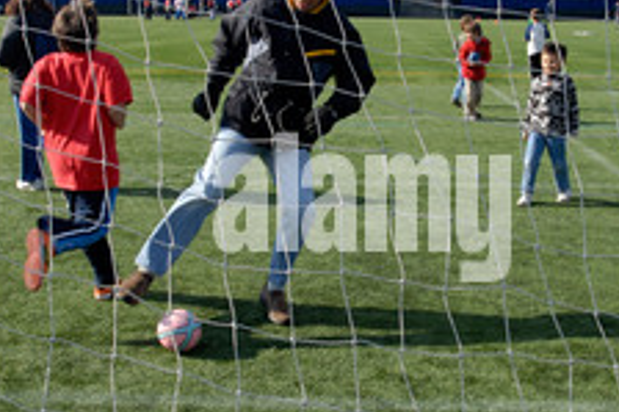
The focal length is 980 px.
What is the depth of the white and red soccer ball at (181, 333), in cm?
491.8
